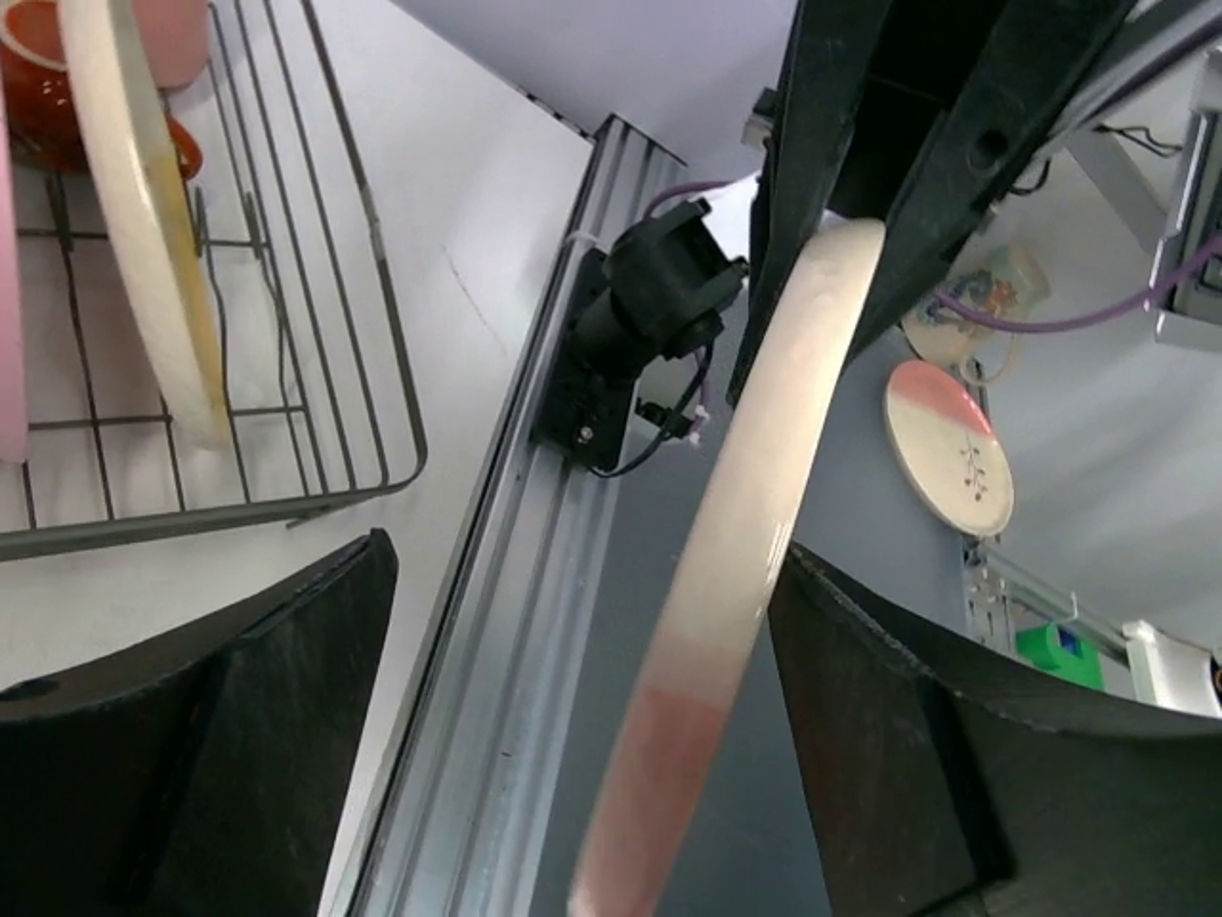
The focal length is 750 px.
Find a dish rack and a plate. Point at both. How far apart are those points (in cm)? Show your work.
Dish rack: at (325, 405), depth: about 45.6 cm
Plate: at (951, 457), depth: about 82.6 cm
Offset in the image plane: about 55.5 cm
Depth offset = 82.6 - 45.6 = 37.0 cm
Distance = sqrt(offset in the image plane^2 + depth offset^2) = sqrt(55.5^2 + 37.0^2) = 66.7 cm
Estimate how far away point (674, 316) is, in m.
0.478
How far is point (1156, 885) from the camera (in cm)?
4.9
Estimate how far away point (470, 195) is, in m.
0.593
